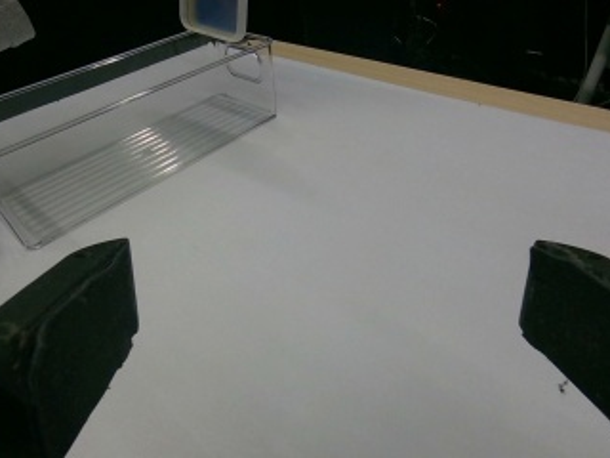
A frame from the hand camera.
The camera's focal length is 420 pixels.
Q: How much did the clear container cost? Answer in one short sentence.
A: I can't tell its price from the photo.
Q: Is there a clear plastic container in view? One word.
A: Yes
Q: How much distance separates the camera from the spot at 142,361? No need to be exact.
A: 21 cm from the camera.
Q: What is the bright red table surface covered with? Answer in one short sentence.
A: The table surface isn't bright red; it looks white.
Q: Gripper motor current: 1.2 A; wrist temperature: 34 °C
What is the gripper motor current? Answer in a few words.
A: 1.2 A
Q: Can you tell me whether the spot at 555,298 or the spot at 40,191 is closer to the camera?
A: The spot at 555,298 is the nearer one.
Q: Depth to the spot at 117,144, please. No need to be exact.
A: Close to 39 cm.
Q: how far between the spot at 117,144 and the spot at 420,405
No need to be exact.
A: It comes to 34 cm.
